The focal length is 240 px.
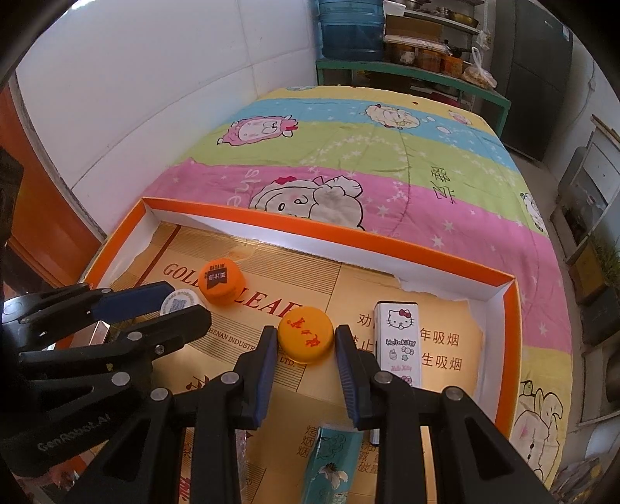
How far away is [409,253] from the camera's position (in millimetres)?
128

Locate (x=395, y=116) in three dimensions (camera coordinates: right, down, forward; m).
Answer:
(0.138, -0.243, 0.299)

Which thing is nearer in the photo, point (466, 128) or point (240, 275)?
point (240, 275)

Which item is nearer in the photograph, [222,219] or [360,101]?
[222,219]

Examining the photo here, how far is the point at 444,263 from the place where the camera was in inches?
4.80

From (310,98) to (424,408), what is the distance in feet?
1.59

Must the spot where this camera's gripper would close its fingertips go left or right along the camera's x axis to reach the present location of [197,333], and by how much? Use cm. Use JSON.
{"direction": "left", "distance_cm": 6.2}

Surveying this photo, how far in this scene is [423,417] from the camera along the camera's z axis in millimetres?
63

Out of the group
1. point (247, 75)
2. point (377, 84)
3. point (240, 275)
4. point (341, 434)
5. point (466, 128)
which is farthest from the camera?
point (377, 84)

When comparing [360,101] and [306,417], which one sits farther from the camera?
[360,101]

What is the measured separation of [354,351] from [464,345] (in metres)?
0.08

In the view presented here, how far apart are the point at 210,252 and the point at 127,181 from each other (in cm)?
19.8

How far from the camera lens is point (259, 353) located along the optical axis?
0.10 m

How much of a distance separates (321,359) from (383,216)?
12.1 centimetres

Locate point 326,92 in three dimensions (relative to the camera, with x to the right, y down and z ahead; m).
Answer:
(0.037, -0.372, 0.391)

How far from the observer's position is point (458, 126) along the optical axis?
0.29m

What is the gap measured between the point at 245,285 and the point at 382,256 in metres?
0.09

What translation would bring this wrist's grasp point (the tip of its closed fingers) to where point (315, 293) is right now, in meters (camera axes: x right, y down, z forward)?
(0.003, -0.023, 0.017)

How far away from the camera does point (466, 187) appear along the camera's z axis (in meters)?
0.20

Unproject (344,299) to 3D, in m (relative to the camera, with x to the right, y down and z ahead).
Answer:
(0.022, 0.018, 0.143)

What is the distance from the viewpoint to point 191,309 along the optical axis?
0.12 meters

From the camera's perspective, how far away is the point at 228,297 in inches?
5.63

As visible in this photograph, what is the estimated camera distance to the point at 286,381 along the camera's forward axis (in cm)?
11.8

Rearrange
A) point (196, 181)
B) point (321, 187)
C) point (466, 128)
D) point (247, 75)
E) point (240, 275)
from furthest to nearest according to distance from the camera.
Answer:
1. point (247, 75)
2. point (466, 128)
3. point (196, 181)
4. point (321, 187)
5. point (240, 275)

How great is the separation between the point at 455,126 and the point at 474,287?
0.34 m

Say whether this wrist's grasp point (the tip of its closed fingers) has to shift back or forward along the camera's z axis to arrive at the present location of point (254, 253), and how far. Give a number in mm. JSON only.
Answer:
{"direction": "forward", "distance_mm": 38}

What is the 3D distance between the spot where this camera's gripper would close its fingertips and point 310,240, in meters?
0.06
